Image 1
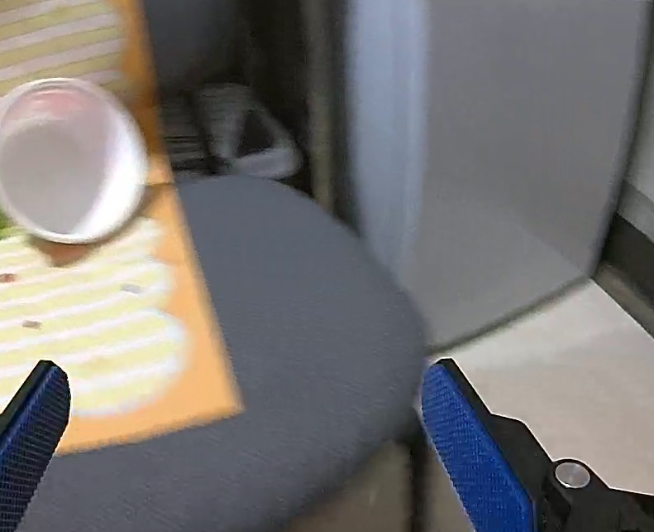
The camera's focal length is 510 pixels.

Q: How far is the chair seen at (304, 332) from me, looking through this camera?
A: The depth is 30.6 cm.
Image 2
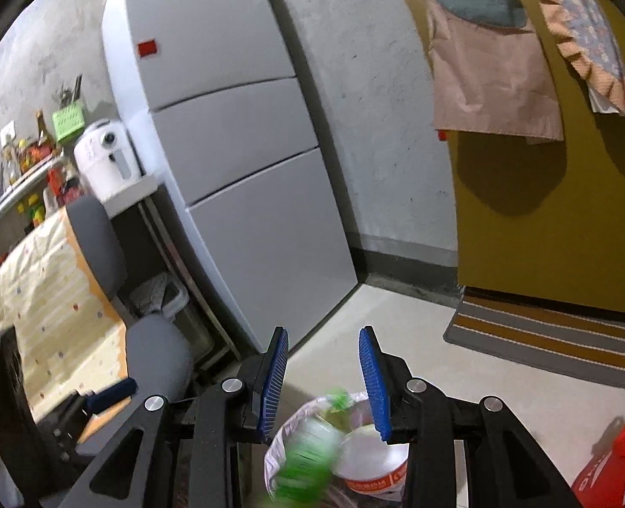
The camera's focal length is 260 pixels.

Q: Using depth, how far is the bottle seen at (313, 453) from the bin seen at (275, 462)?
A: I'd say 9.7 cm.
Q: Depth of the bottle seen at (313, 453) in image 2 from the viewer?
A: 27.9 cm, roughly.
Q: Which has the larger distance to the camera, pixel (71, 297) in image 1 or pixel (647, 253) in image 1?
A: Pixel (647, 253) in image 1 is more distant.
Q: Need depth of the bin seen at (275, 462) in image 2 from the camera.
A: Estimated at 31.9 cm.
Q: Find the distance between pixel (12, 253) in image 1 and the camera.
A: Roughly 39.4 cm from the viewpoint.
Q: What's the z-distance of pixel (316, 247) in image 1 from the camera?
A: The depth is 37.0 cm.
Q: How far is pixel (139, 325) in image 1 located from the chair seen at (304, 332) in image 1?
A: About 10.9 cm, straight-line.
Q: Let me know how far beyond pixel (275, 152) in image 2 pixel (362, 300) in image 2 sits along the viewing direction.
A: Around 29.7 cm deeper.
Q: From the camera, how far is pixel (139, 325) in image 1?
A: 31.6 cm.
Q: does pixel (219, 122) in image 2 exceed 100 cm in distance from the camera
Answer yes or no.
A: No.
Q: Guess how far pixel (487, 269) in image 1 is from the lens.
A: 81.1 cm from the camera.
